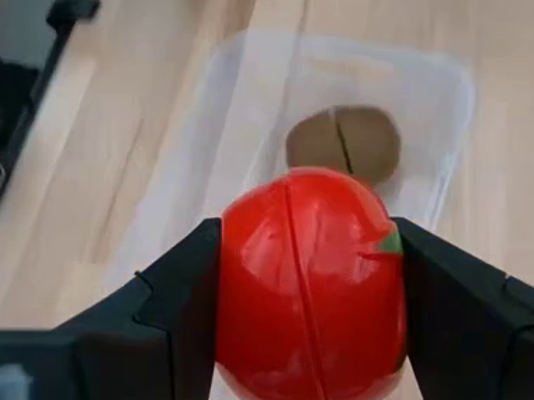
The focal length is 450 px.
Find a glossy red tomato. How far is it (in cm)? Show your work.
Position in the image: (309, 347)
Endpoints: (219, 288), (402, 288)
Size in the image = 402 - 219 = 183 px
Physical size ≈ 3.5 cm
Distance = focal length · physical size / size in the image = 450 · 3.5 / 183 = 8.6 cm
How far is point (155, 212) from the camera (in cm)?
31.6
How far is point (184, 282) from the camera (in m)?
0.071
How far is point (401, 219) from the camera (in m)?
0.103
